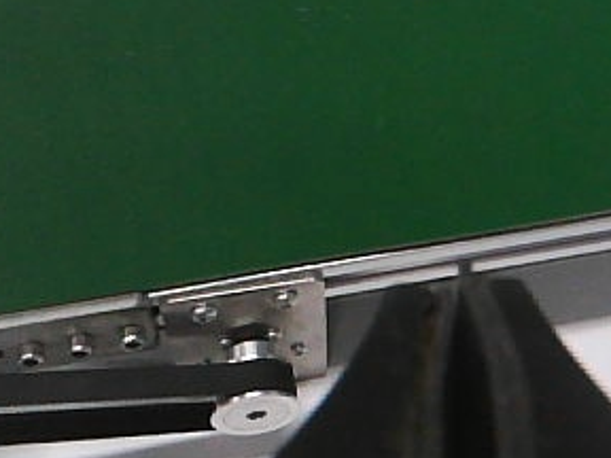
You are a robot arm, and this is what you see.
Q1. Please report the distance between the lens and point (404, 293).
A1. 11.7 centimeters

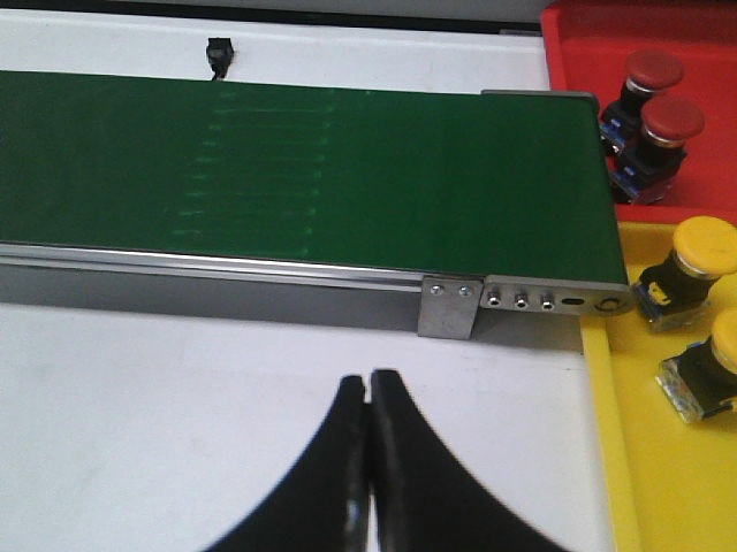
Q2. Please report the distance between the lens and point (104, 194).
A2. 34.3 centimeters

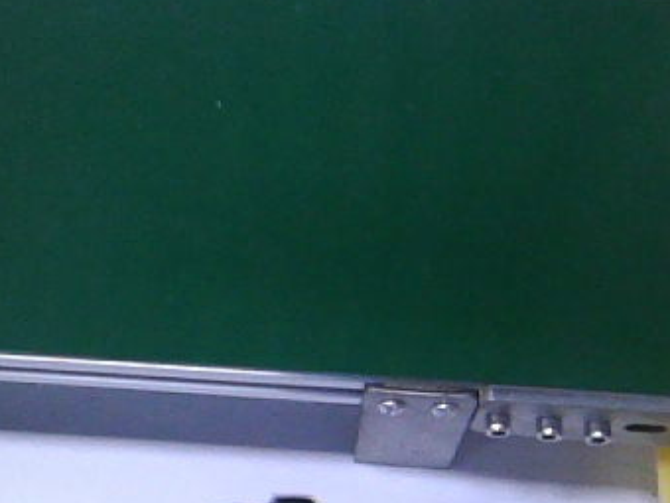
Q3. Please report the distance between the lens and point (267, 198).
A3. 31.0 centimeters

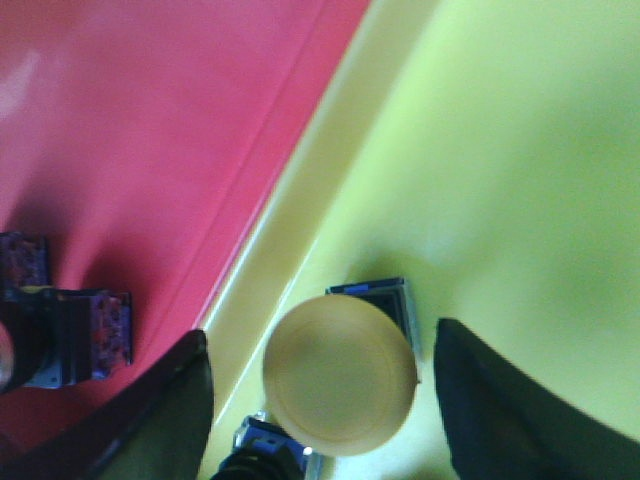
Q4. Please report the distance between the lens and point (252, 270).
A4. 18.3 centimeters

